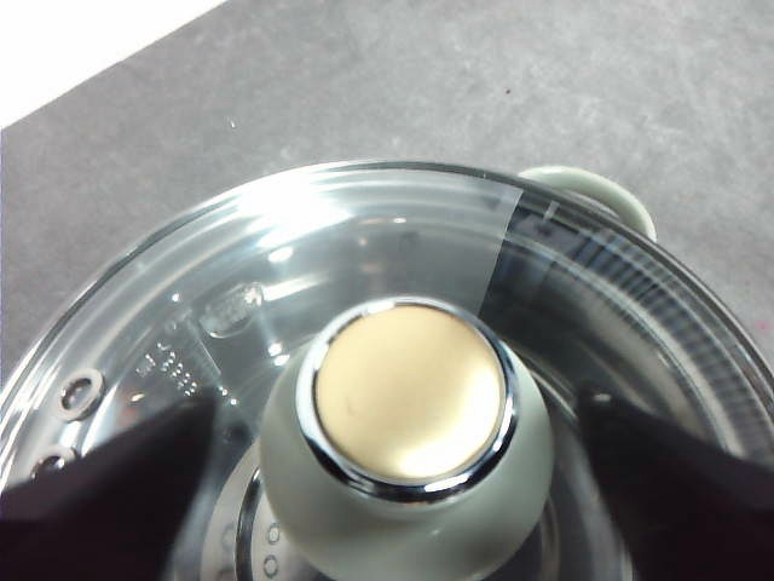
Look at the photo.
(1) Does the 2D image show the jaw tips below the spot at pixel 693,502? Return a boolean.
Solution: False.
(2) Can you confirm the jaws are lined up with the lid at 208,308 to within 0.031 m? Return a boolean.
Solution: False
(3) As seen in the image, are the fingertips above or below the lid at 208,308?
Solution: The fingertips appear below the lid at 208,308 in the image.
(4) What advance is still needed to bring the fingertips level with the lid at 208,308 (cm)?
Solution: 7.1 cm more.
